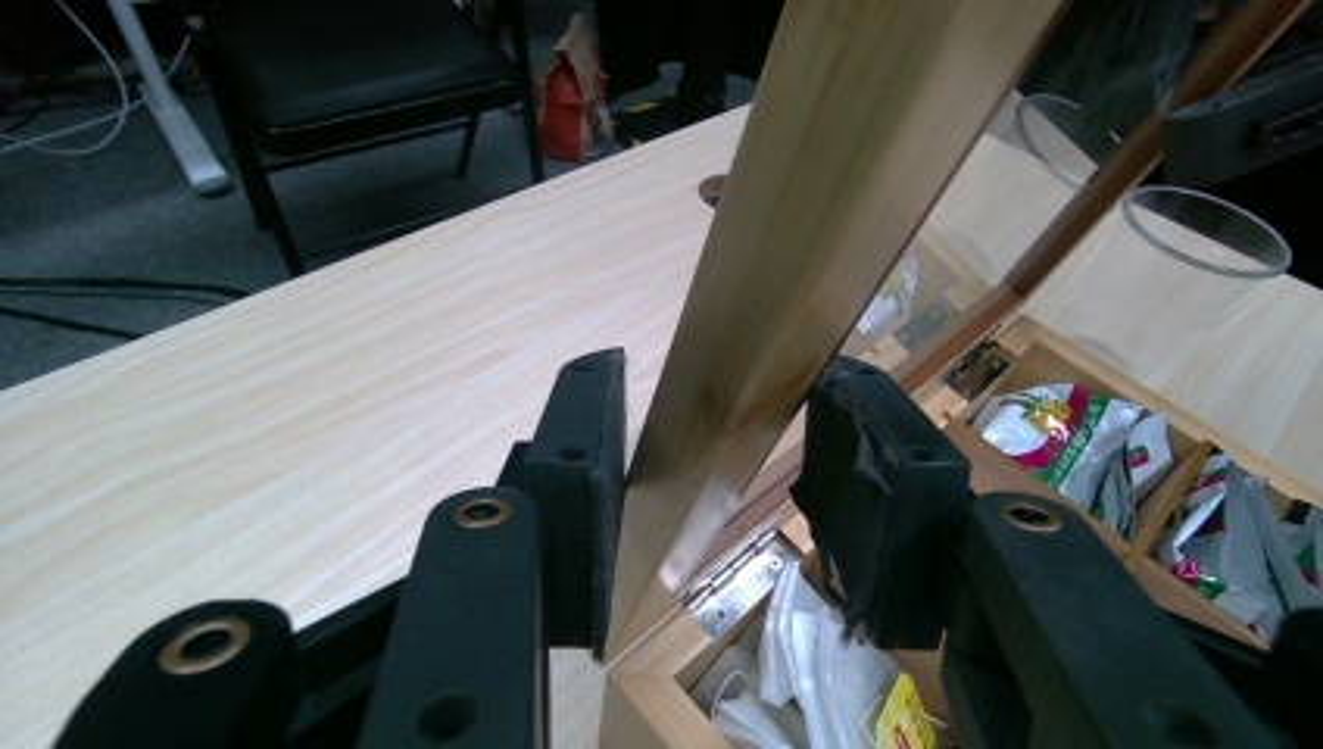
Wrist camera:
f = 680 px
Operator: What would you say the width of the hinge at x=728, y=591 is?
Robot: 0.5in
